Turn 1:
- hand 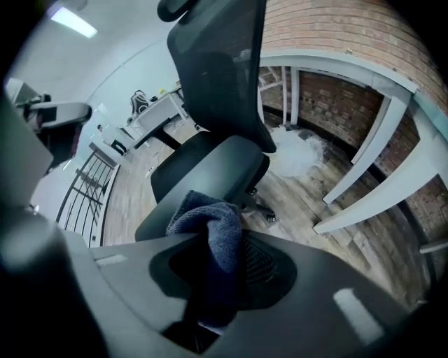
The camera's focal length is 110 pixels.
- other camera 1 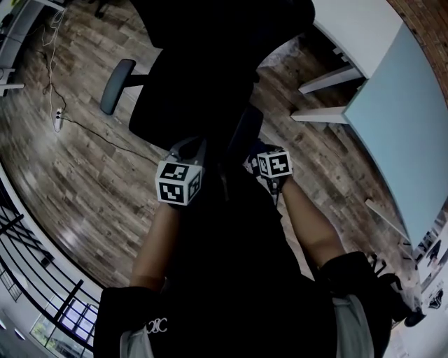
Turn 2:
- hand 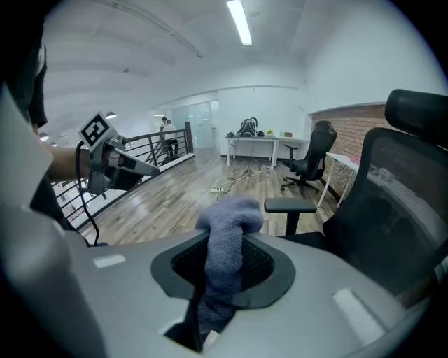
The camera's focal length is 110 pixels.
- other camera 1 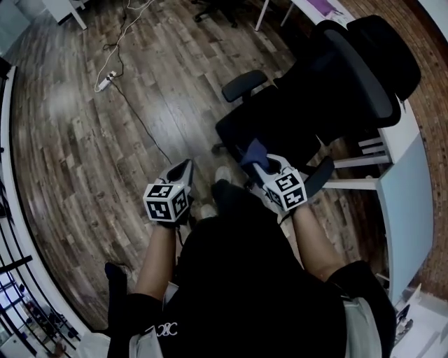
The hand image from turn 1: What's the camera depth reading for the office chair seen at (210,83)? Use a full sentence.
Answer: Measured from the camera, the office chair seen at (210,83) is 277 mm away.
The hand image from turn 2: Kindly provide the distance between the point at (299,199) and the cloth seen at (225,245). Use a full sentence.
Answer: The 3D distance between the point at (299,199) and the cloth seen at (225,245) comes to 481 mm.
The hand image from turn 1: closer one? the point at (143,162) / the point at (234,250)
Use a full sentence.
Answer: Between the point at (234,250) and the point at (143,162), the nearer to the camera turns out to be the point at (234,250).
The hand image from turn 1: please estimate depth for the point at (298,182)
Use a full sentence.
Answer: The range from the camera to the point at (298,182) is 697 mm.
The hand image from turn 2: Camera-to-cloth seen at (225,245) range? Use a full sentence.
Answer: From the look of it, the cloth seen at (225,245) is 75 mm from the camera.
